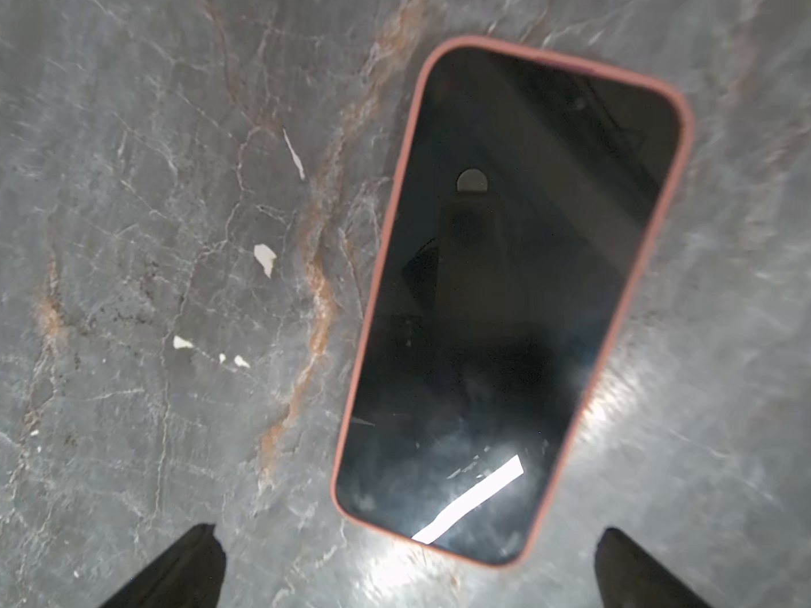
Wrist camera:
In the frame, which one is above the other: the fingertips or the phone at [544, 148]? The phone at [544, 148] appears above the fingertips in the frame.
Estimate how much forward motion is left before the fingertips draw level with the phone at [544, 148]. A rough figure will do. I'd say 0.06 m.
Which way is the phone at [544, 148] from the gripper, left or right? Looks like right.
